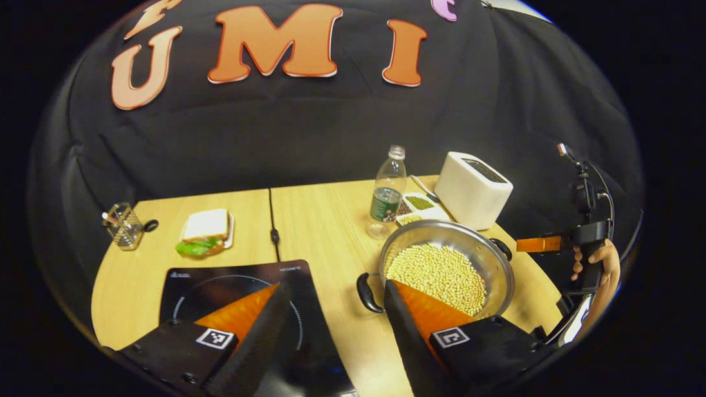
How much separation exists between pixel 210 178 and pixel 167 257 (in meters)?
0.29

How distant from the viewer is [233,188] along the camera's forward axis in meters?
0.53

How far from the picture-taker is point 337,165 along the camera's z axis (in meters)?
0.62

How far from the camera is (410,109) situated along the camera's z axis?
56.4cm

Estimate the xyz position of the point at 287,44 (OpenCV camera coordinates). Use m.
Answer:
(-0.135, -0.399, 0.314)

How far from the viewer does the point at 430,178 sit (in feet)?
2.56

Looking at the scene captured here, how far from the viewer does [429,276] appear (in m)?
0.36

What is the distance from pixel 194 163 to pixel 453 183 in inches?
29.60

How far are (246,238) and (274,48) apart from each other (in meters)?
0.51

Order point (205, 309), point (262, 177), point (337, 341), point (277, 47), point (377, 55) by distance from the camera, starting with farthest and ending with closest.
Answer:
point (262, 177) > point (377, 55) > point (277, 47) > point (337, 341) > point (205, 309)

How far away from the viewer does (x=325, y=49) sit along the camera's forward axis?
0.36 metres

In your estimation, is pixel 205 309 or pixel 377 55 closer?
pixel 205 309

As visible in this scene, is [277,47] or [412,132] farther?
[412,132]

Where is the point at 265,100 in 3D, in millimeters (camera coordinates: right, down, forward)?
(-204, -268, 403)

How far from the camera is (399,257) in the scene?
1.265 ft

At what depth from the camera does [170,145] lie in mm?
360

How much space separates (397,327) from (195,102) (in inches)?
22.98
